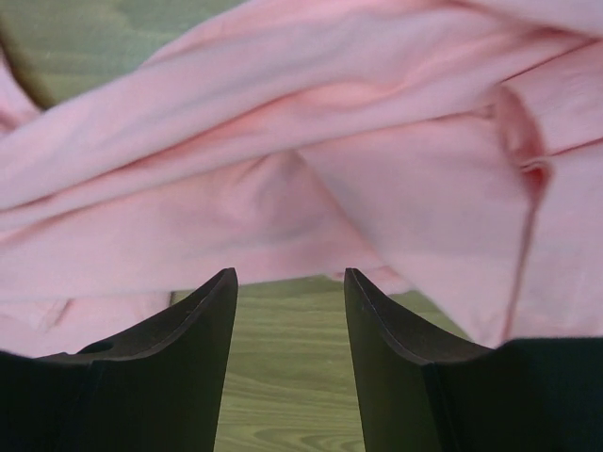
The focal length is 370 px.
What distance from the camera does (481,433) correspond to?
0.141ft

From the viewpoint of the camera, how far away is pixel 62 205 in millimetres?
195

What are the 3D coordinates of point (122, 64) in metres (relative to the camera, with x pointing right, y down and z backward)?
(-0.093, -0.084, -0.188)

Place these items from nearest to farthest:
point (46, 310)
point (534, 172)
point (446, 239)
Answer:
1. point (534, 172)
2. point (446, 239)
3. point (46, 310)

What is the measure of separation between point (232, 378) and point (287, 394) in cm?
4.1

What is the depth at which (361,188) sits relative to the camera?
197 mm

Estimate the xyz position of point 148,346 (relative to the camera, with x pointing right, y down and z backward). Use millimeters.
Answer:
(-31, 24, -74)

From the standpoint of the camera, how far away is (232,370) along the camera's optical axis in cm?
25.7

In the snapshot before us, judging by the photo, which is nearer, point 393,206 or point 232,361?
point 393,206

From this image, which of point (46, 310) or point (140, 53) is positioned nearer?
point (140, 53)

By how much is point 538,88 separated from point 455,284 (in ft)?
0.361

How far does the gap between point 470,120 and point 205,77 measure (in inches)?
5.09

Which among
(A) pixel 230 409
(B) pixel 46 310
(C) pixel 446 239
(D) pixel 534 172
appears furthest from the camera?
(A) pixel 230 409

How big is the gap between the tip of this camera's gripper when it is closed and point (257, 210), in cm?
6.5

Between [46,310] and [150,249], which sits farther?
[46,310]

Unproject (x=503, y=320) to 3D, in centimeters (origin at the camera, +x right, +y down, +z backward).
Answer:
(12.1, 5.6, -22.2)

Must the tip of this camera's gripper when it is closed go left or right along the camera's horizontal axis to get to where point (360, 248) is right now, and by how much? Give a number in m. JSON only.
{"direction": "right", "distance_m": 0.038}

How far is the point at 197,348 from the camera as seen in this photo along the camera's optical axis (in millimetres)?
95

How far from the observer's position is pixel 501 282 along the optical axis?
211mm

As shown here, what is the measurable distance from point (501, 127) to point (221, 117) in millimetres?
136

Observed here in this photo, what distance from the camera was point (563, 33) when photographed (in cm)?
15.9

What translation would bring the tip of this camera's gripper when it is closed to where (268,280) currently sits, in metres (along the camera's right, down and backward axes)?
(-0.016, 0.012, -0.074)

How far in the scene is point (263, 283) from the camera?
0.227m

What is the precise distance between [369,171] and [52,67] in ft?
0.577

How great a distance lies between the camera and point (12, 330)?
246 mm

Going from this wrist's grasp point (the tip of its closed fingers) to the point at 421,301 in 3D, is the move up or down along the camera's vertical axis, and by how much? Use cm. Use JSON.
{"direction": "down", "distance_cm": 2.4}
